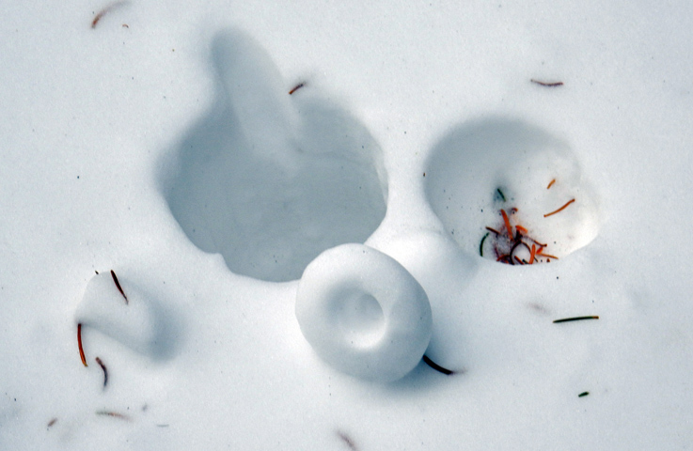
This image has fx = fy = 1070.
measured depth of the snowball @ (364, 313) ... 34.3 centimetres
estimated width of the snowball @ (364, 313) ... 4.7 centimetres
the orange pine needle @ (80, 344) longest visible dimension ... 1.5 centimetres
